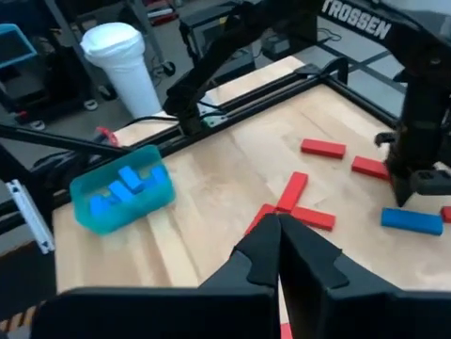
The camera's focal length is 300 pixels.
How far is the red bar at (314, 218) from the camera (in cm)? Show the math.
Actual size ≈ 7.5 cm
Edge pixels: (291, 213), (334, 223)
Apparent size = √((334 - 291)² + (223 - 213)²) = 44 px
Distance = focal length · actual size / apparent size = 300 · 7.5 / 44 = 51.1 cm
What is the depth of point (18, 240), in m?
1.734
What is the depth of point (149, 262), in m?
0.531
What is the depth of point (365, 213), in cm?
52.7
